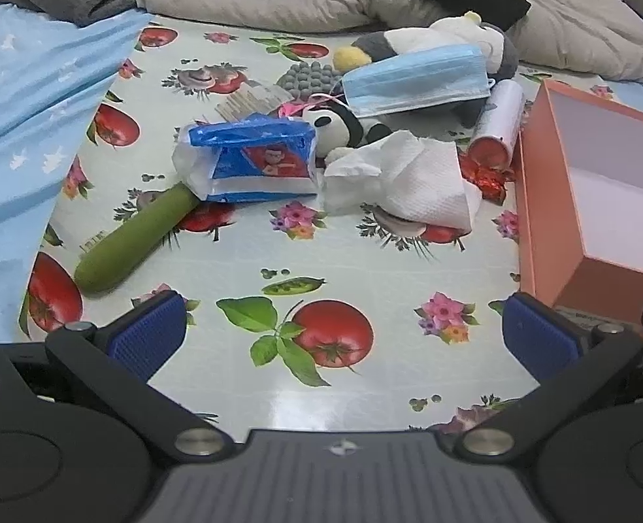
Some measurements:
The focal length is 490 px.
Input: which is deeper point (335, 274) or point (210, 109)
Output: point (210, 109)
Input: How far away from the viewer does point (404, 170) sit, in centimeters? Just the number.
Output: 49.8
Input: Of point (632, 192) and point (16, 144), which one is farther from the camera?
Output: point (632, 192)
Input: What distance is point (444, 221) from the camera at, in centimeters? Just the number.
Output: 51.6
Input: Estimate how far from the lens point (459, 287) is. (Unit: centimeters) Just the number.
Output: 46.7
